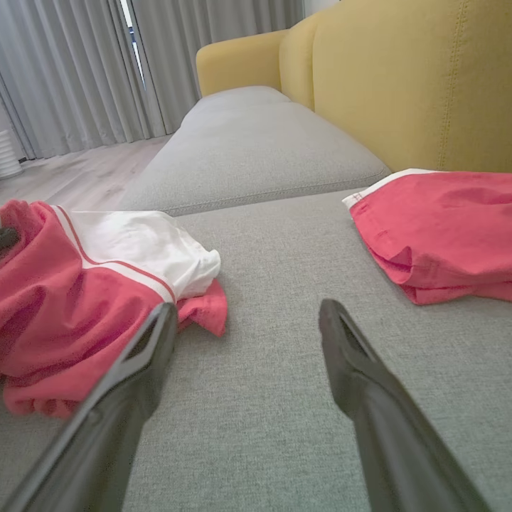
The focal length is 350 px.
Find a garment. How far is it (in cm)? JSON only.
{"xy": [32, 324], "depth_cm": 18.8}
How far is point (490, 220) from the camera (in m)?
0.25
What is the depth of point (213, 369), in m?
0.22
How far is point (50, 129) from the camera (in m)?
3.52
